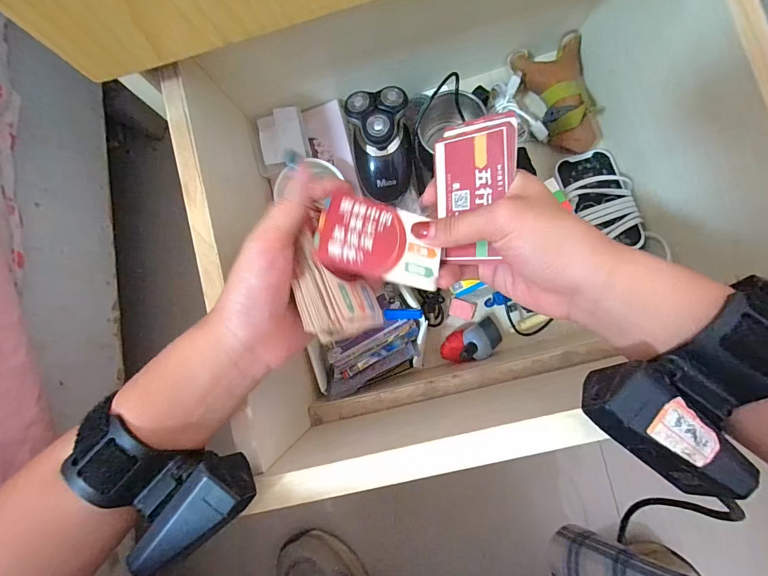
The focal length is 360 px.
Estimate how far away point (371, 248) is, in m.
0.227
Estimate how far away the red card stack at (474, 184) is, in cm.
22.9
